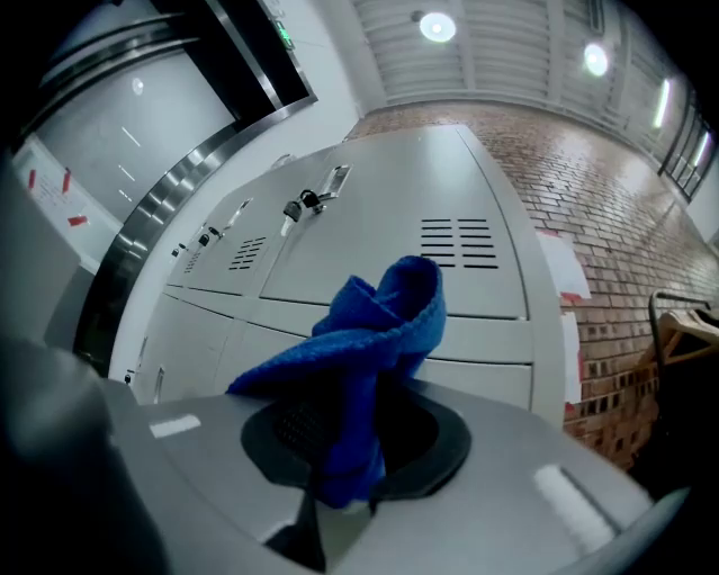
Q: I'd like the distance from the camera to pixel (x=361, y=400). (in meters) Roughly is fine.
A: 0.08 meters
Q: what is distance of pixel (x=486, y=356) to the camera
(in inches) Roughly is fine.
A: 4 inches
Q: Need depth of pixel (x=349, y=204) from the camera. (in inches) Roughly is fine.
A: 8 inches
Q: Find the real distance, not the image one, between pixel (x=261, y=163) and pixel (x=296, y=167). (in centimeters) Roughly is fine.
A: 63 centimeters
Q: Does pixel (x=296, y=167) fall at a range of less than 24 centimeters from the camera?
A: no
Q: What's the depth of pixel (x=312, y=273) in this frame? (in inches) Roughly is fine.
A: 7 inches
